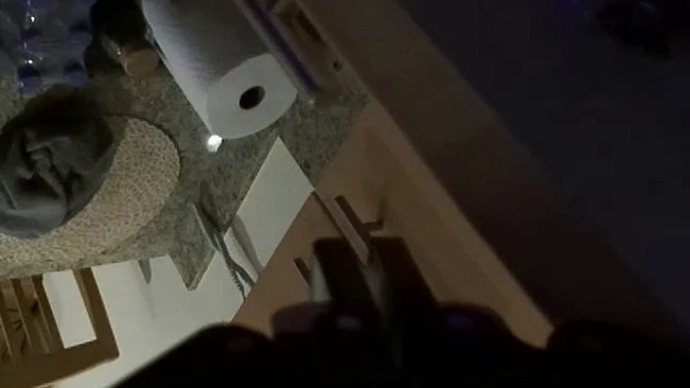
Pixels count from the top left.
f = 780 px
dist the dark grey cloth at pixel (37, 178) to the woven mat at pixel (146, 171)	0.241 m
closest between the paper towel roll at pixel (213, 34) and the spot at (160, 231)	the paper towel roll at pixel (213, 34)
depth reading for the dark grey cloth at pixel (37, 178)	1.109 m
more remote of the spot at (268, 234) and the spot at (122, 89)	the spot at (268, 234)
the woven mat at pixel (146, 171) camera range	1.321 m
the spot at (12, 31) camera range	0.934 m
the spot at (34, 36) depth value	0.933 m
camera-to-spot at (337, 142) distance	1.174 m
